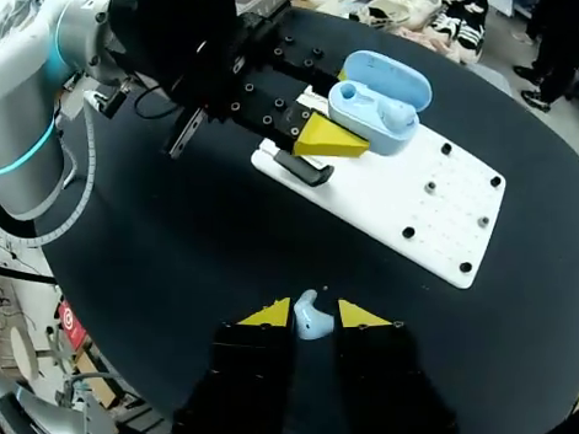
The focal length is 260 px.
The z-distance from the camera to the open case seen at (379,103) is 11.6 cm.
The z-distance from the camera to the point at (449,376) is 21.7 cm.
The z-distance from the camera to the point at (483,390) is 20.0 cm.
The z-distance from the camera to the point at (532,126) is 26.7 cm.
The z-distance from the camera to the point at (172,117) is 35.7 cm.
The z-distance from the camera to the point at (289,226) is 28.7 cm.
